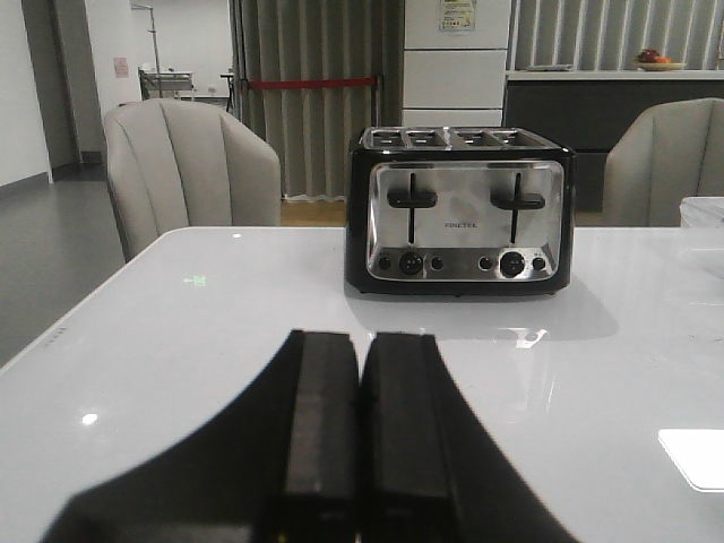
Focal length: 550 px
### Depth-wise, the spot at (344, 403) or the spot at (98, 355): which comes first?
the spot at (344, 403)

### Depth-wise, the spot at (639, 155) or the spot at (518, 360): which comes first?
the spot at (518, 360)

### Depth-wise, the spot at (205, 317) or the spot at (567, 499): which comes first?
the spot at (567, 499)

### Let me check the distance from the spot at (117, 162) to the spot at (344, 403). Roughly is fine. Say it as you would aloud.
one hundred thirty-nine centimetres

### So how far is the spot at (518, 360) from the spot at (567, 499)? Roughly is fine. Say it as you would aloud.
seventeen centimetres

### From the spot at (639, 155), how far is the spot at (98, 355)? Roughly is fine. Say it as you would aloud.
one hundred fifty-three centimetres

